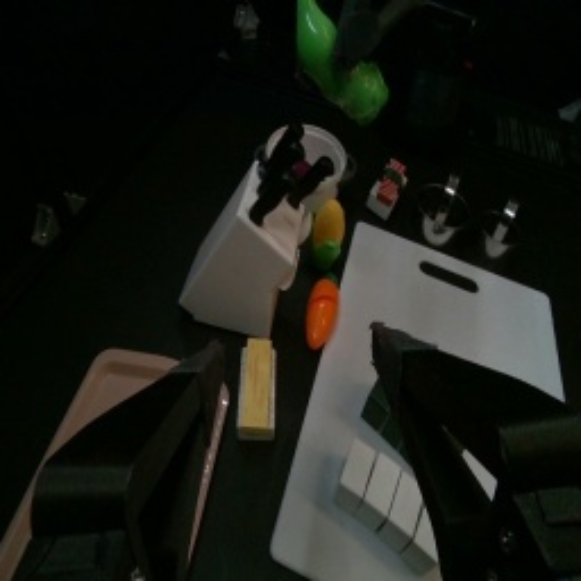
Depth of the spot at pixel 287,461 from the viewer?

14.5 inches.

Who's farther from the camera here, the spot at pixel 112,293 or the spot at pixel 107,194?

The spot at pixel 107,194.

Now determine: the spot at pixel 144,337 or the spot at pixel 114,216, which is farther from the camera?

The spot at pixel 114,216.

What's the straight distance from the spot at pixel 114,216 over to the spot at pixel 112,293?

4.5 inches.

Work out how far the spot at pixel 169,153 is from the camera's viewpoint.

23.8 inches.

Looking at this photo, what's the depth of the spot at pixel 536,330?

18.8 inches.

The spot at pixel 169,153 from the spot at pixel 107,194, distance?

4.5 inches.

